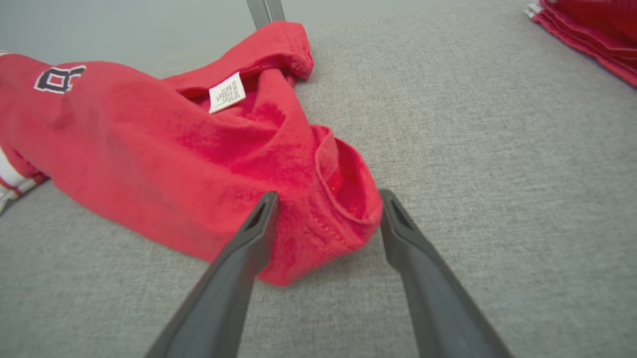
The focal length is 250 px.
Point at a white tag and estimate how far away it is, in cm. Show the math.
Position in the image: (226, 92)
Endpoints: (210, 100), (242, 84)
Apparent size = √((242 - 210)² + (100 - 84)²) = 36 px
Actual size ≈ 2.5 cm
Depth = focal length · actual size / apparent size = 250 · 2.5 / 36 = 17.4 cm
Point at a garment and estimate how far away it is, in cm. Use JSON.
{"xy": [171, 167], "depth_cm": 12.1}
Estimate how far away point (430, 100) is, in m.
0.156
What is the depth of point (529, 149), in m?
0.122
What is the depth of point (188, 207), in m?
0.114
